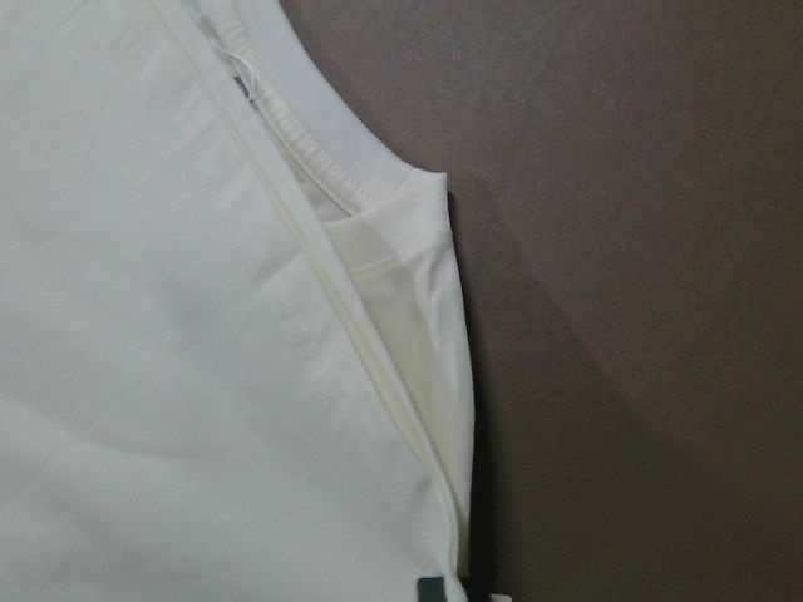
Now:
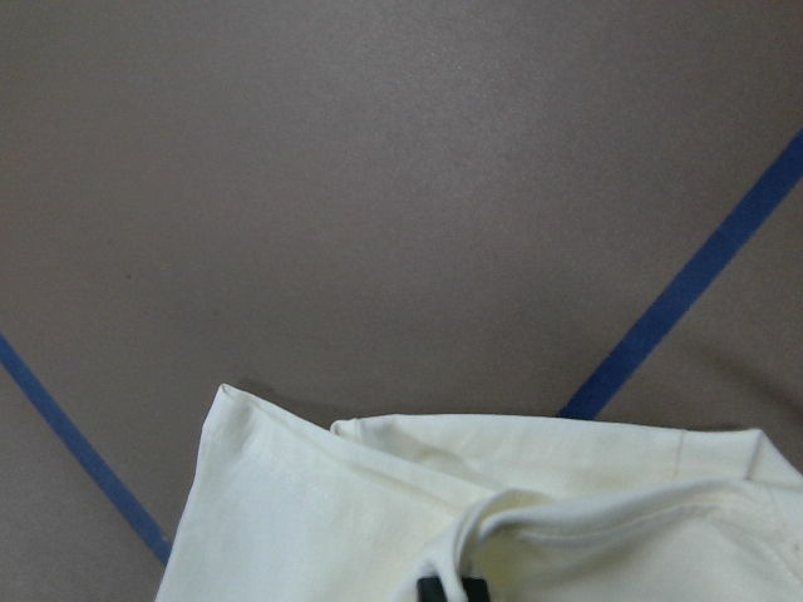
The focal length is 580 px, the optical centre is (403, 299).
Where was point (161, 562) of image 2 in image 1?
out of view
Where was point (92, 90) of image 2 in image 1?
out of view
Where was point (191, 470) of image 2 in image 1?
out of view
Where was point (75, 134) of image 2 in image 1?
out of view
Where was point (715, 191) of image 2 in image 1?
out of view
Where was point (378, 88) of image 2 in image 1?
out of view
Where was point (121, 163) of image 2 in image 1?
out of view
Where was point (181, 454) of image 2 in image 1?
out of view
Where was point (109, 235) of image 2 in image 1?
out of view
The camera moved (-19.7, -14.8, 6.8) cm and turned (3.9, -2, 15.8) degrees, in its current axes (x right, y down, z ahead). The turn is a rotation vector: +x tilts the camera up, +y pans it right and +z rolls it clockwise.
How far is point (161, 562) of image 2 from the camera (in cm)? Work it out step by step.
Same point in image 1: out of view, so can't triangulate
Depth ≈ 24.5 cm
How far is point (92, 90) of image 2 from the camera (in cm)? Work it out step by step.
Same point in image 1: out of view, so can't triangulate
Depth ≈ 28.9 cm
